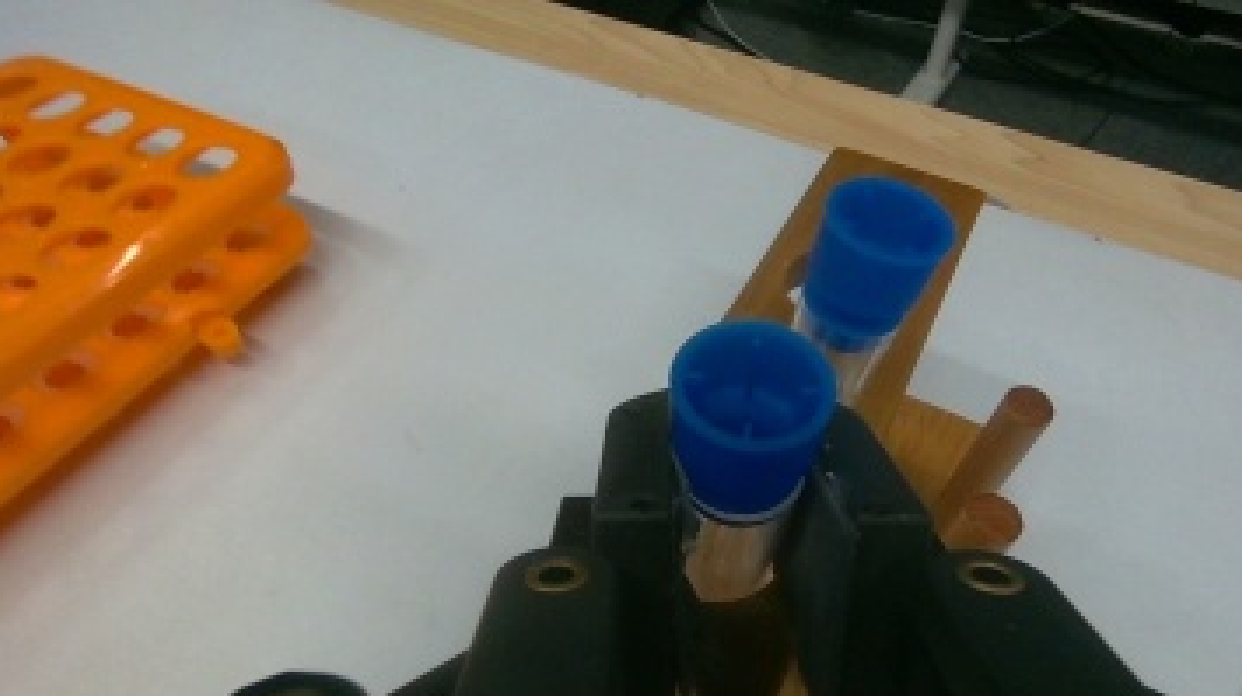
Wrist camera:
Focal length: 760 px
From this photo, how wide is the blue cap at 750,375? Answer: 1.3 centimetres
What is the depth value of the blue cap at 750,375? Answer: 6.9 centimetres
